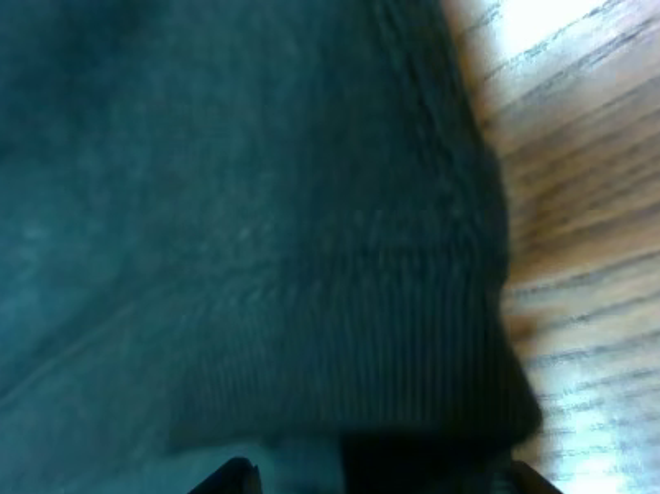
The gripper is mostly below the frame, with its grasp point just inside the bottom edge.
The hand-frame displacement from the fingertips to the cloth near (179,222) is 5.2 cm left, 2.9 cm up and 6.4 cm forward.
